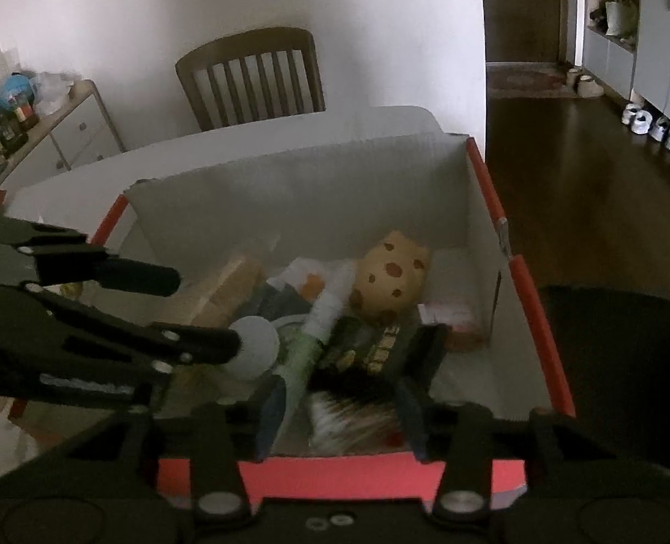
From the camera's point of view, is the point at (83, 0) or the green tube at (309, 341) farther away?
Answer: The point at (83, 0).
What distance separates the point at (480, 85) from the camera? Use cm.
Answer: Approximately 117.9 cm.
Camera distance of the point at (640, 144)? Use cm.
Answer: Approximately 167.5 cm.
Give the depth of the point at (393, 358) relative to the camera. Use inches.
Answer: Approximately 8.2 in.
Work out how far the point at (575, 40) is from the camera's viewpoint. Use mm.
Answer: Approximately 2140 mm.
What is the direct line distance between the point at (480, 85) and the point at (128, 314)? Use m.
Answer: Approximately 1.265 m.
